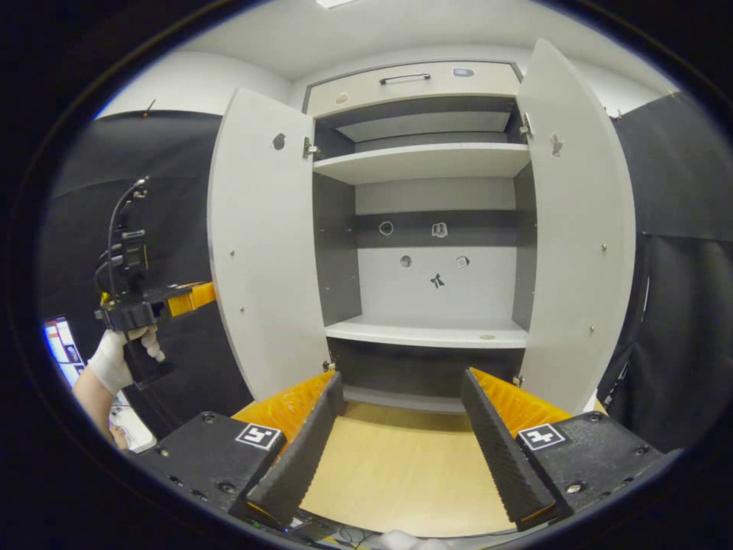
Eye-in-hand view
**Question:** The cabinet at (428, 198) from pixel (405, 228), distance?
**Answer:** 9.9 centimeters.

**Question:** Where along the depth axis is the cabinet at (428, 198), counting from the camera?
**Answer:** 53.8 centimeters.

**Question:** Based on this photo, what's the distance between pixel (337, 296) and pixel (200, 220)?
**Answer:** 54.7 centimeters.

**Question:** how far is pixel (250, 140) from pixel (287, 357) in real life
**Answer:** 35.2 centimeters.

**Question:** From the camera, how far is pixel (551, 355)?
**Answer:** 20.6 centimeters.

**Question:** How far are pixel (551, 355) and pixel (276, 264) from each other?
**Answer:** 37.9 centimeters.

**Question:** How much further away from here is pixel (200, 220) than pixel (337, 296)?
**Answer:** 10.2 centimeters.

